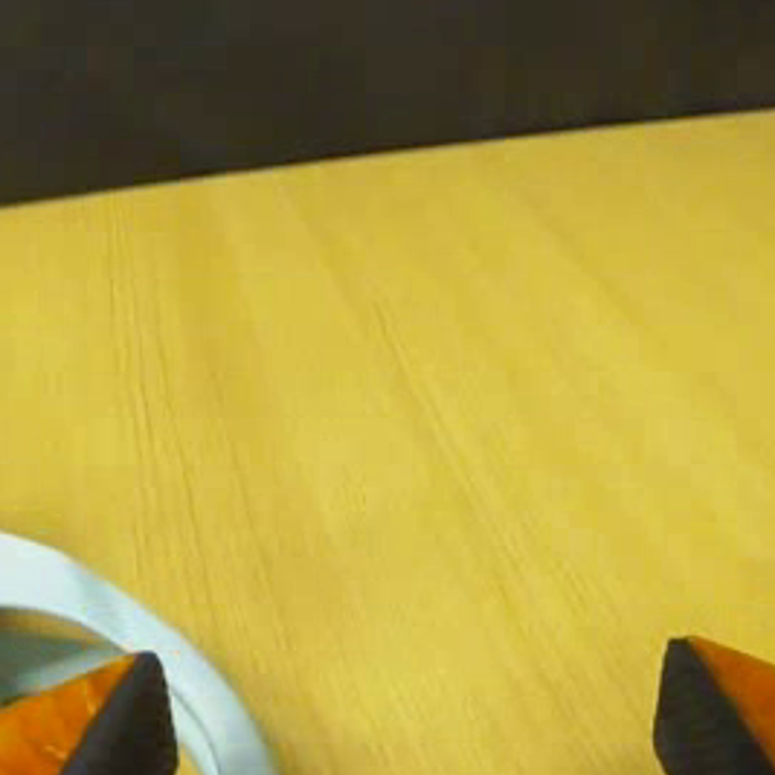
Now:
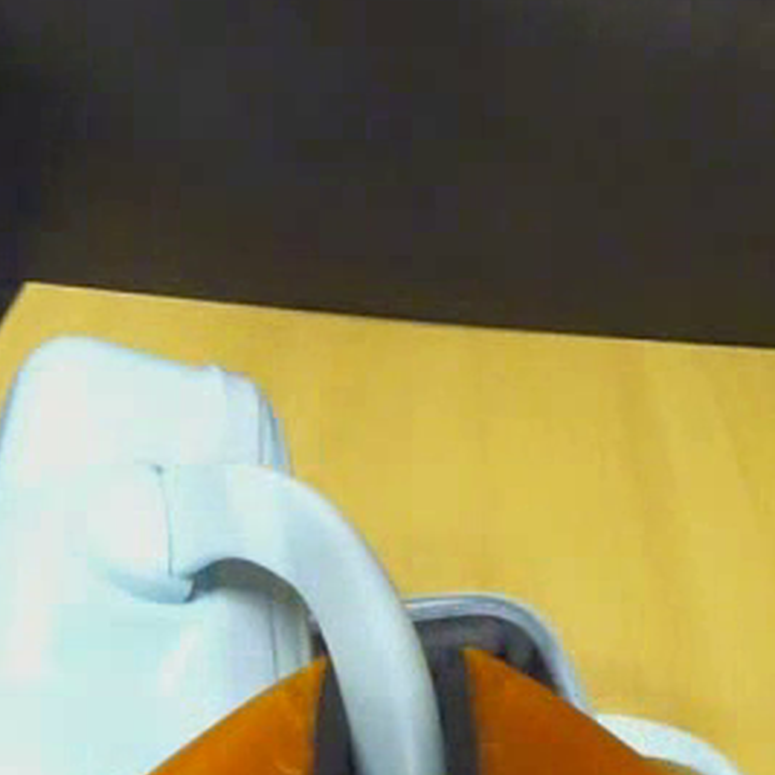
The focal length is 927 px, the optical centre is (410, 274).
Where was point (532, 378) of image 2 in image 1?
[74, 248]
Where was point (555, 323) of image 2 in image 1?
[97, 185]
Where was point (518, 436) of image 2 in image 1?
[52, 309]
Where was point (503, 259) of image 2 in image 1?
[3, 117]
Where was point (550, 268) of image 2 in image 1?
[60, 115]
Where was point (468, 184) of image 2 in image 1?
out of view
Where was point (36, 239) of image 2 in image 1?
out of view
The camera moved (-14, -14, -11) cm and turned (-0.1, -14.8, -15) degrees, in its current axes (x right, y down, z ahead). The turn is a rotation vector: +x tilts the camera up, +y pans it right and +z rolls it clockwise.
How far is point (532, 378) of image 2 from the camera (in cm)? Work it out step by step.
Same point in image 1: (74, 248)
Lens distortion: too large to triangulate
Depth by eye ≈ 67.6 cm
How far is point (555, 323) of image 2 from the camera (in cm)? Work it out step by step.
Same point in image 1: (97, 185)
Lens distortion: too large to triangulate
Depth by eye ≈ 71.0 cm
